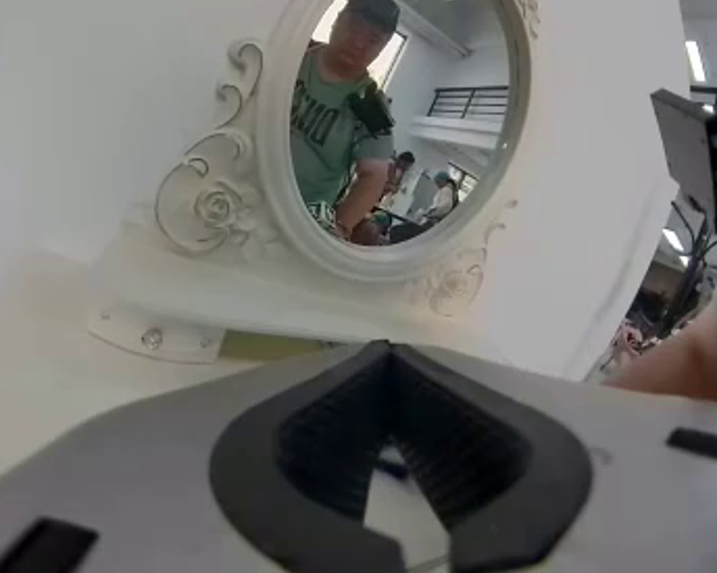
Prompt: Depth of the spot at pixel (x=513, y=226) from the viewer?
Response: 26.5 inches

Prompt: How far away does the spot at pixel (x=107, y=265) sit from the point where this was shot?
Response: 13.5 inches

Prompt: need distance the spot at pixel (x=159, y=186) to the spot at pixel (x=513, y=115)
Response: 26.3 inches

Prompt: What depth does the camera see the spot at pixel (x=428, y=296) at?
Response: 26.5 inches

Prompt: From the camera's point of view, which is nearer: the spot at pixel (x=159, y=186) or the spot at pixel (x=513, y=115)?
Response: the spot at pixel (x=159, y=186)

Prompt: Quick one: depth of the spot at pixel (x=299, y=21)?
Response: 12.6 inches

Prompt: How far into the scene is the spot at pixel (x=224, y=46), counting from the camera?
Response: 13.2 inches

